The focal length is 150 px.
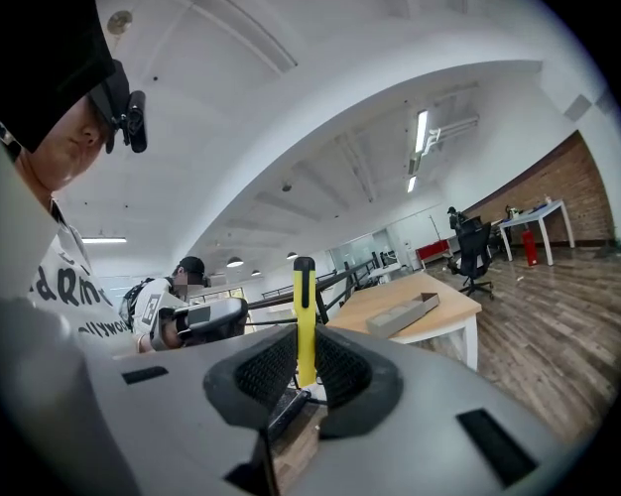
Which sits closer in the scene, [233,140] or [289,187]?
[233,140]

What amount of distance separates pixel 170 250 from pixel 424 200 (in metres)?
8.16

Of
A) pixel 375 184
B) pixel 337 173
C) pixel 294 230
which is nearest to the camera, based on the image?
pixel 337 173

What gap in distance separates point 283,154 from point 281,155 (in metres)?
0.02

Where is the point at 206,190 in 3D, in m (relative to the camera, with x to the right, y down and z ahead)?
(-1.534, -0.857, 1.885)

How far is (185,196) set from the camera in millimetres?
2524

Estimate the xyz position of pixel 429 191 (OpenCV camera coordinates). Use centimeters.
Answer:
(431.4, -204.2, 449.9)

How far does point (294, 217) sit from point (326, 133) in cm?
461.1

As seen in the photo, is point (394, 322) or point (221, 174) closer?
point (394, 322)

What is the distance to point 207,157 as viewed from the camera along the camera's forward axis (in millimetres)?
2006

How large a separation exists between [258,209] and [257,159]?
9.997 ft

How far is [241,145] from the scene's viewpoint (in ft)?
4.89

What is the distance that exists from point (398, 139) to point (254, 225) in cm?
474.5

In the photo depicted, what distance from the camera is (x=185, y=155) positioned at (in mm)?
1763

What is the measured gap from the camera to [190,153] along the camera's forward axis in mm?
1788

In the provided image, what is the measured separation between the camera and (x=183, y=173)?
2.05 meters

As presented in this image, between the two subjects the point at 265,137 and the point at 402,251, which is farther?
the point at 402,251

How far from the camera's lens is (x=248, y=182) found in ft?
4.40

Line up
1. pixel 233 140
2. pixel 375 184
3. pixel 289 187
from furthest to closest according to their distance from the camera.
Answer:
1. pixel 375 184
2. pixel 289 187
3. pixel 233 140

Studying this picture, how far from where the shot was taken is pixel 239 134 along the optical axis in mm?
1539

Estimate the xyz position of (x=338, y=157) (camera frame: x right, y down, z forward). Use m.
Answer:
(0.644, -2.042, 3.065)

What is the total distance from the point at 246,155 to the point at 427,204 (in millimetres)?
5851

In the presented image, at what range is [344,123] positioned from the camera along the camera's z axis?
0.98 m
